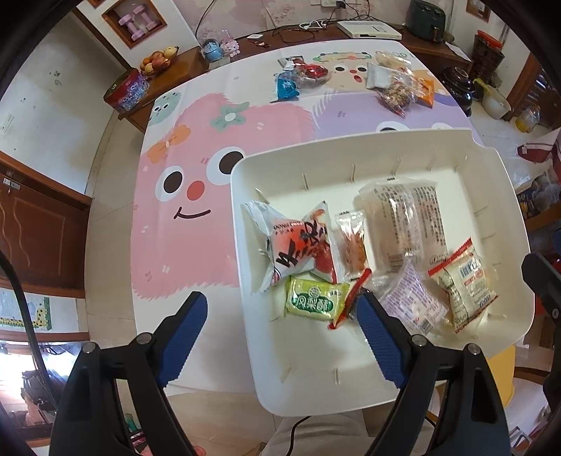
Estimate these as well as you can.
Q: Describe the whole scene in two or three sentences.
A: A table with a pastel cartoon-print cover stands in a cluttered room, and a large white tub on it holds several snack packets. A few more packets lie on the far part of the table, with wooden furniture and assorted household items around it. Black gripper fingers reach in from the bottom of the view.
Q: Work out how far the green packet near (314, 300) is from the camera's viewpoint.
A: The camera is 22.1 cm from the green packet near (314, 300).
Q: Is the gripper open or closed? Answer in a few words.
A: The gripper is open.
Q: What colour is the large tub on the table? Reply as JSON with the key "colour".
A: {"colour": "white"}
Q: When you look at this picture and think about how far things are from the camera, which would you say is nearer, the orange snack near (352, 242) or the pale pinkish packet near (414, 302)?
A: The pale pinkish packet, by the look of it.
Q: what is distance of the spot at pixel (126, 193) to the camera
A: About 128.6 cm from the camera.
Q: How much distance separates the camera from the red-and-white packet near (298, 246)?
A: Depth: 18.7 cm.
